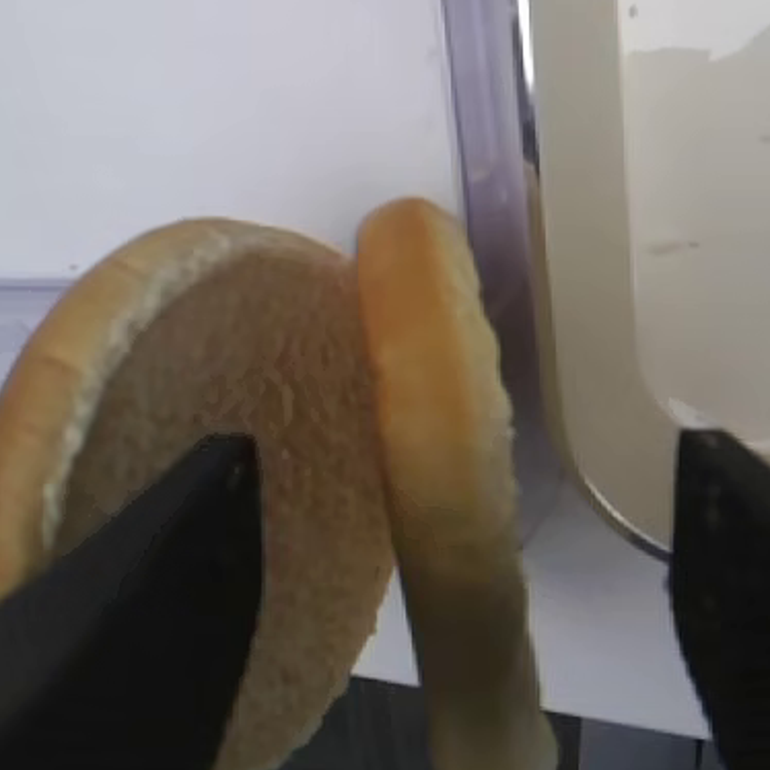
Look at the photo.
In this image, the bun halves seen at (313, 484) sit on the gripper's left.
The photo places the bun halves seen at (313, 484) at a depth of 6.7 inches.
